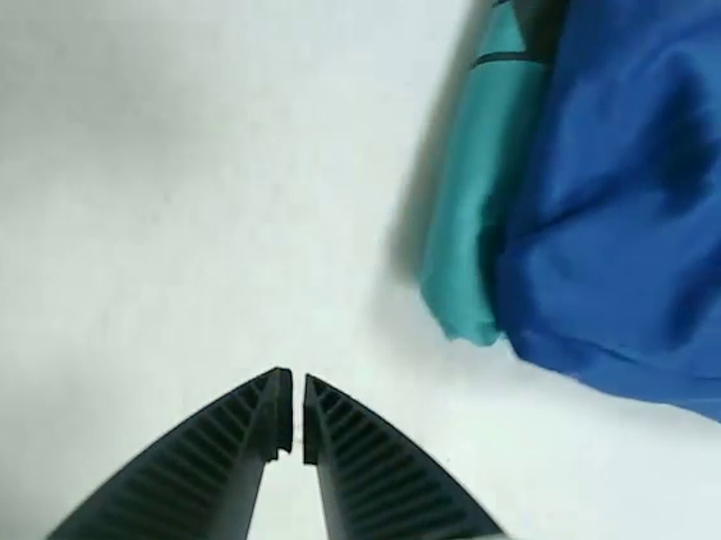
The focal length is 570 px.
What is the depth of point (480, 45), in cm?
19.5
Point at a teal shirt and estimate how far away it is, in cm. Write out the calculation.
Location: (473, 193)
Edge pixels: (445, 157), (520, 172)
Size in the image = √((520 - 445)² + (172 - 157)²) = 76 px
Actual size ≈ 2.5 cm
Distance = focal length · actual size / size in the image = 570 · 2.5 / 76 = 18.8 cm
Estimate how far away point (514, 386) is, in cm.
22.1
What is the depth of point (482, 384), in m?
0.220
